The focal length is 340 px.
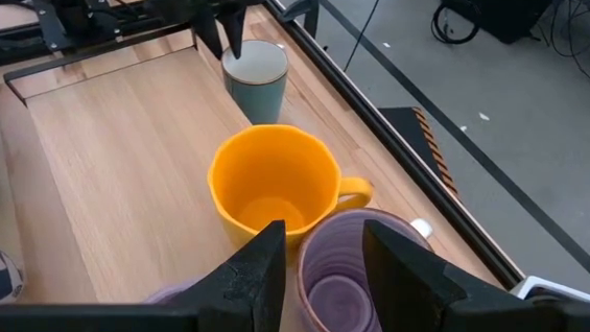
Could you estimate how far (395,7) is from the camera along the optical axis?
8.158ft

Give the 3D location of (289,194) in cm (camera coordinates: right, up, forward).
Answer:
(-0.4, -2.4, 27.8)

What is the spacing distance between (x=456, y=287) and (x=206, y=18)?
479 millimetres

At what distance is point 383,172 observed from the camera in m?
0.55

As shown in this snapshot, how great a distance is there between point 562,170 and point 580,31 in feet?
4.71

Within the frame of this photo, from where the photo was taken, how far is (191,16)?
0.40 m

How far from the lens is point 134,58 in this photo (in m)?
0.63

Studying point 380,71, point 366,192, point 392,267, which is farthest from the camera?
point 380,71

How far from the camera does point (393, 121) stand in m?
1.76

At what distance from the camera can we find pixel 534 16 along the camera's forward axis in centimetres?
211.8

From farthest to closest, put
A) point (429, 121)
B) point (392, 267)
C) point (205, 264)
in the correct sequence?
point (429, 121)
point (205, 264)
point (392, 267)

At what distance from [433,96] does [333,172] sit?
197.3cm

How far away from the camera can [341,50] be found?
2145mm

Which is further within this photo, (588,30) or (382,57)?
(588,30)

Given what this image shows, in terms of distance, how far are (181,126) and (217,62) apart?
0.592 feet

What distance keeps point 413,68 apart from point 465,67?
1.184 ft

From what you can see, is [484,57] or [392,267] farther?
[484,57]

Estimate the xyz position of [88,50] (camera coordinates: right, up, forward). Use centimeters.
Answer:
(-38.0, 21.2, 62.4)

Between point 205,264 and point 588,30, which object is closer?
point 205,264

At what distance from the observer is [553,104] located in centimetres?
204.6

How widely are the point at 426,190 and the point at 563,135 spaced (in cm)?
192.7

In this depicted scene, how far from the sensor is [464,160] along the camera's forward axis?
173.5cm

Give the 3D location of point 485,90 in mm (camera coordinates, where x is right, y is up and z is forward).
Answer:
(1161, 461, 2060)
